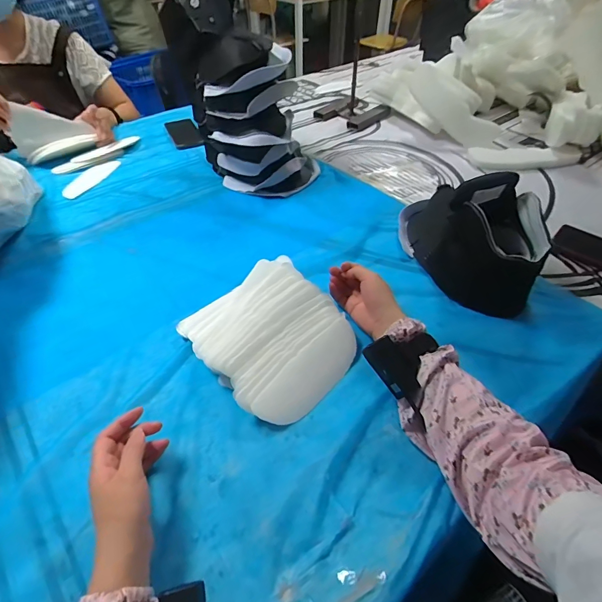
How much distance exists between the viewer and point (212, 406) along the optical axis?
1.563 feet

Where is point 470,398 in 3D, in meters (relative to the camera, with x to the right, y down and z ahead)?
(0.181, 0.104, 0.411)

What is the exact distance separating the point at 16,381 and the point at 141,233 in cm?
32.7

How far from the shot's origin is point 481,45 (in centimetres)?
99.1

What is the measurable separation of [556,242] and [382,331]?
1.226ft

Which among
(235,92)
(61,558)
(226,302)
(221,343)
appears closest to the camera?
(61,558)

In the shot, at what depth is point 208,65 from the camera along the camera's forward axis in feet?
2.376

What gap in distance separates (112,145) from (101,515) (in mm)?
923

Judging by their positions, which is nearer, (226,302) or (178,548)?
(178,548)

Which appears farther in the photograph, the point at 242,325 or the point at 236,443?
the point at 242,325

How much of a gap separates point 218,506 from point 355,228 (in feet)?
1.706

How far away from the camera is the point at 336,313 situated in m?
0.541

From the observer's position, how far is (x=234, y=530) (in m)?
0.381

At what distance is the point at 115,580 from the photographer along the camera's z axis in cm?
30.7

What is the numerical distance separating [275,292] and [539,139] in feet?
2.405

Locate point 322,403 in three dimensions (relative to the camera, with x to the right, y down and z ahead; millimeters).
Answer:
(27, 129, 484)

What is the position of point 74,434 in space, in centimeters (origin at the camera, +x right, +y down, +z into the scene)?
(-26.5, 15.6, 45.1)

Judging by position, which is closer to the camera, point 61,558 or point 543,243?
point 61,558

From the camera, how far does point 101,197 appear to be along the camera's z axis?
2.679 ft

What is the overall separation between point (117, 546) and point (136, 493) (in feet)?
0.132

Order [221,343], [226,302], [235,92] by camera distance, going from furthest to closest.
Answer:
[235,92]
[226,302]
[221,343]

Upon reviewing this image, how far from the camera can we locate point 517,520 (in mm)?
317

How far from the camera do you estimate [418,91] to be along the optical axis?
94.1cm
